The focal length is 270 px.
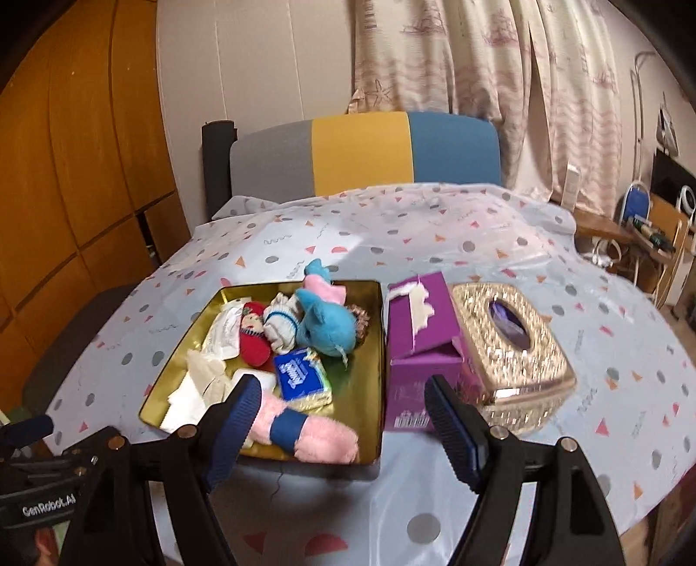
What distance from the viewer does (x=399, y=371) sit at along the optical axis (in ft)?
0.645

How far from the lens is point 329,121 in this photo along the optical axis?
87.9 cm

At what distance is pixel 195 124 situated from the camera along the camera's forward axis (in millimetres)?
1035

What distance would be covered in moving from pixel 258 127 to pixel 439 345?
133.8 cm

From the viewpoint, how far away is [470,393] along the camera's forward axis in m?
0.196

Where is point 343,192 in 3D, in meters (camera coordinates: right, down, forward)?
(0.007, -0.424, 0.951)

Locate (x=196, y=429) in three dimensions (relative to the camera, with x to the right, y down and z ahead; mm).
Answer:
(-48, 41, 71)

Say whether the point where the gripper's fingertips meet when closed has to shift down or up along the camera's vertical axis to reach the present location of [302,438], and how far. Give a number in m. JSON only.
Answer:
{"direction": "down", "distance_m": 0.087}

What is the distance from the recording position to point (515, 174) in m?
0.911

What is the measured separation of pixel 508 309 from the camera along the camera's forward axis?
25.4 centimetres

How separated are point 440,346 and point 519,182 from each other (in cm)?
121.2

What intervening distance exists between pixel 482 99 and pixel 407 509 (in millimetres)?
1306

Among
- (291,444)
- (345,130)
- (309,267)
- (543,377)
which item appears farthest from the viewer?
(345,130)

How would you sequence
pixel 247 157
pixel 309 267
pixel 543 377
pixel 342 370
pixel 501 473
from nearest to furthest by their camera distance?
pixel 501 473 < pixel 543 377 < pixel 342 370 < pixel 309 267 < pixel 247 157

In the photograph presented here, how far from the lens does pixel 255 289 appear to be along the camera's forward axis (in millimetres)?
432

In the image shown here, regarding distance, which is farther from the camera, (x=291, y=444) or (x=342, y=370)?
(x=342, y=370)

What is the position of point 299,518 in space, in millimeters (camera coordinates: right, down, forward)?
(-40, 198, 186)

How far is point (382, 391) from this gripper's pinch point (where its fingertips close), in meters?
0.125

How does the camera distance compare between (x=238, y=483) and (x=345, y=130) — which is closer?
(x=238, y=483)

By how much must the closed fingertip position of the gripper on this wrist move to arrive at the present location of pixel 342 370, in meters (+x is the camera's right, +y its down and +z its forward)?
(0.000, 0.048, 0.205)

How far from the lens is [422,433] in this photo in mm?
252

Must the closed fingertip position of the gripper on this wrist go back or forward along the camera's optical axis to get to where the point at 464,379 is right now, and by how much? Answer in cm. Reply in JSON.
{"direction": "forward", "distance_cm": 7.9}

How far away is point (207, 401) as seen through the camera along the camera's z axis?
266 millimetres

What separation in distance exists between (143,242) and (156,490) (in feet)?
4.079

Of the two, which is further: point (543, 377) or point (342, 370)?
point (342, 370)

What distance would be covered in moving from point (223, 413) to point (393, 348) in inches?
5.67

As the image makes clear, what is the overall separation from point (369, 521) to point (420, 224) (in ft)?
2.254
